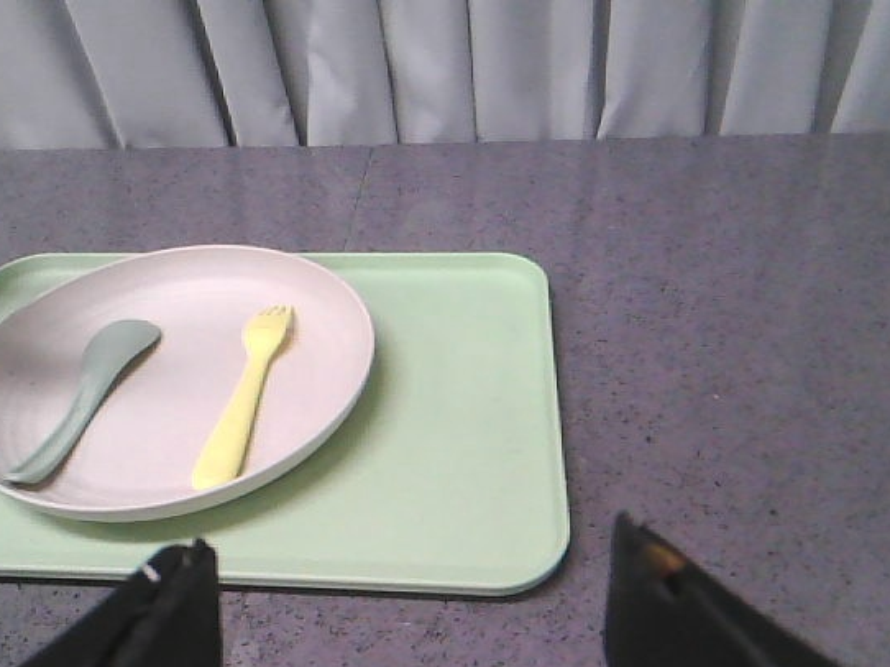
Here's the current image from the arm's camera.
[request] If the yellow fork at column 245, row 401 were knocked directly away from the pale grey-green spoon at column 76, row 401, would it slide toward the left or right edge of the picture?
[reply] right
[request] Would cropping away the left half of the photo leave the pale grey-green spoon at column 76, row 401 in it?
[reply] no
[request] Does hugging the left side of the frame give less or more clearance from the yellow fork at column 245, row 401 than hugging the right side?
[reply] less
